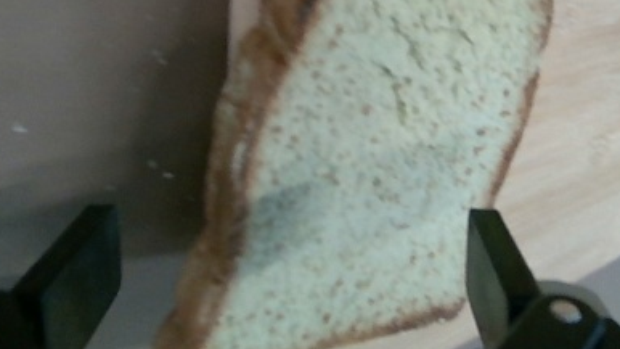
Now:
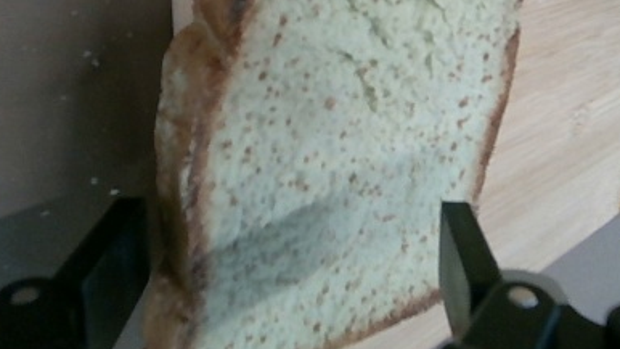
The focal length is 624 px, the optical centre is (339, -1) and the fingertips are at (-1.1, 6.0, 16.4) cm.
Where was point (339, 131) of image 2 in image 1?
[371, 136]
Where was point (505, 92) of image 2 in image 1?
[520, 128]
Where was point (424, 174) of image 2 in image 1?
[439, 192]
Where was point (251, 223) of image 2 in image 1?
[286, 205]
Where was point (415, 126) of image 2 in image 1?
[436, 145]
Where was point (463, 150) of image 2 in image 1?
[476, 176]
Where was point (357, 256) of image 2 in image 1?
[370, 257]
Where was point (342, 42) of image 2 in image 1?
[384, 58]
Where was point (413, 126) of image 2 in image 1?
[434, 144]
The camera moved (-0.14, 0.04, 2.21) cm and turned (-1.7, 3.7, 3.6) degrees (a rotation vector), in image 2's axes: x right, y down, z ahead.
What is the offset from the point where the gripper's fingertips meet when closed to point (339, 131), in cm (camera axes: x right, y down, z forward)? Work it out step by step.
Match in image 1: (371, 136)
Lens distortion: small
Without the rotation = (371, 136) rotated by (1.7, -3.7, -3.6) degrees = (339, 116)
Disparity in y = 116 - 131 = -15 px
Pixels from centre = 116 - (-1) = 117 px
Depth = (focal length · move down - pixels from centre · move ahead) / disparity = (624 · 0.04 - 117 · 2.21) / (-15) = (24.96 - 258.57) / (-15) = -233.61 / (-15) = 15.6 cm
Right of the camera = (x - centre x) · depth / focal length = (339 - 339) · 15.6 / 624 = 0.0 cm
Down from the camera = (y - centre y) · depth / focal length = (131 - (-1)) · 15.6 / 624 = 3.3 cm
Offset = (right, down, depth) - fingertips = (0.0, 3.3, 15.6) - (-1.1, 6.0, 16.4) = (1.1, -2.7, -0.8) cm
Would the fingertips close on that exact spot? no
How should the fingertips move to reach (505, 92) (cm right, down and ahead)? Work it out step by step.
Match in image 1: (520, 128)
Lens distortion: small
Without the rotation = (520, 128) rotated by (1.7, -3.7, -3.6) degrees = (483, 97)
Disparity in x = 483 - 505 = -22 px
Pixels from centre = 483 - 339 = 144 px
Depth = (focal length · move right - pixels from centre · move ahead) / disparity = (624 · (-0.14) - 144 · 2.21) / (-22) = (-87.36 - 318.24) / (-22) = -405.6 / (-22) = 18.4 cm
Right of the camera = (x - centre x) · depth / focal length = (505 - 339) · 18.4 / 624 = 4.9 cm
Down from the camera = (y - centre y) · depth / focal length = (92 - (-1)) · 18.4 / 624 = 2.7 cm
Offset = (right, down, depth) - fingertips = (4.9, 2.7, 18.4) - (-1.1, 6.0, 16.4) = (6.0, -3.3, 2.0) cm
Would the fingertips close on that exact spot? no
